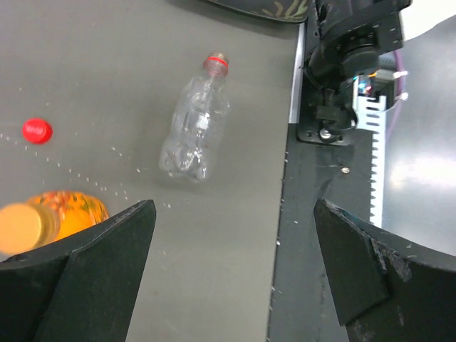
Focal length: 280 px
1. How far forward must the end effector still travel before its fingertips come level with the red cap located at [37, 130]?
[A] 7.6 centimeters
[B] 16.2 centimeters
[B]
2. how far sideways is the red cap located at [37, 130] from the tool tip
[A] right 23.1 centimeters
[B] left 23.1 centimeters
[B]
